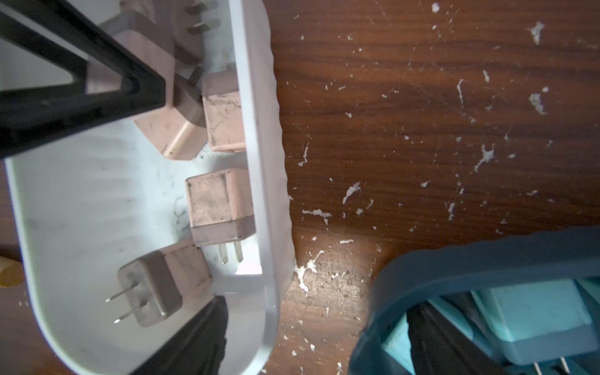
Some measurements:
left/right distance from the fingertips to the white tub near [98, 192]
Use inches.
left by 6.3 in
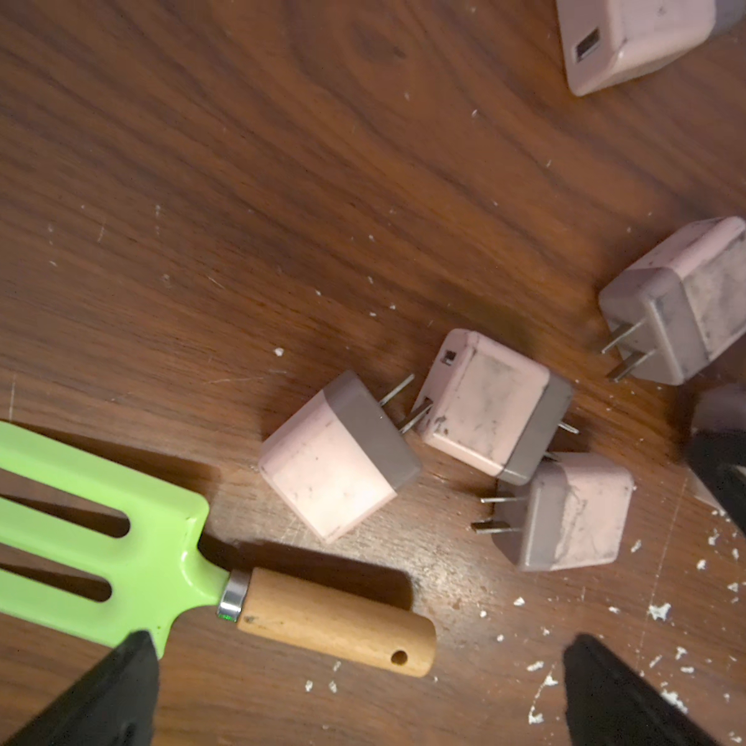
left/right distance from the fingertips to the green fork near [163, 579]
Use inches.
left by 2.8 in
